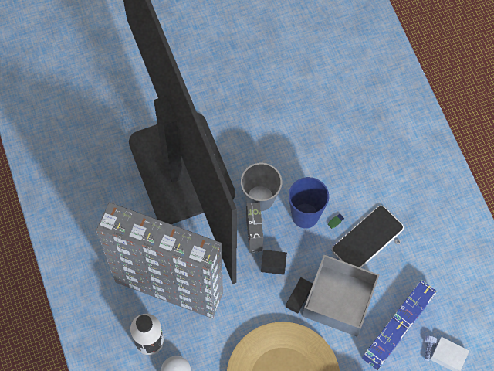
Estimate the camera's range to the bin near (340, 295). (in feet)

Estimated at 6.6 feet.

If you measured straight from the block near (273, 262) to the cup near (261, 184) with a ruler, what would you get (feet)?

About 0.6 feet, straight-line.

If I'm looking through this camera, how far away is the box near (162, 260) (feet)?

5.8 feet or so.

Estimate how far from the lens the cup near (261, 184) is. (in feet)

Looks like 6.9 feet.

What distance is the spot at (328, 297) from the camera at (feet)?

Estimated at 6.6 feet.

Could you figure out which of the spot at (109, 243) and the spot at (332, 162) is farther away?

the spot at (332, 162)

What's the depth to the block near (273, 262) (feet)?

It's 6.6 feet away.

